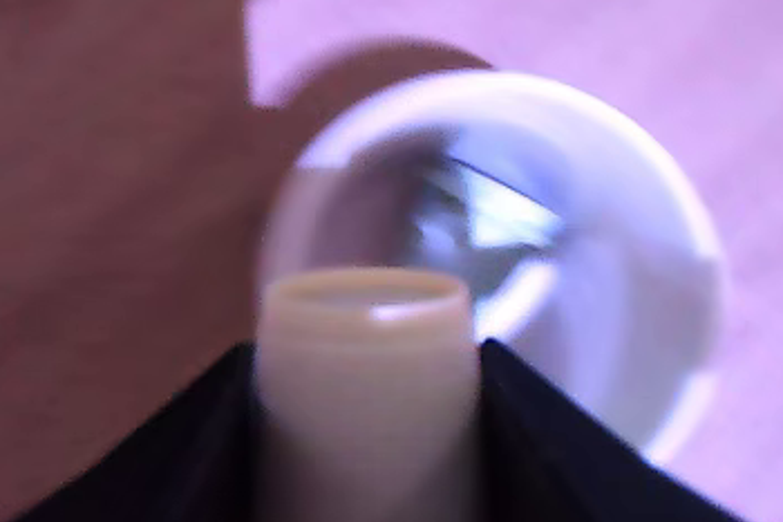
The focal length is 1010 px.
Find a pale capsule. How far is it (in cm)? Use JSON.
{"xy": [361, 464], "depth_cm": 10.5}
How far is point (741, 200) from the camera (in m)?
0.27
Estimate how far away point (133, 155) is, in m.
0.26
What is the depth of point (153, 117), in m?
0.26
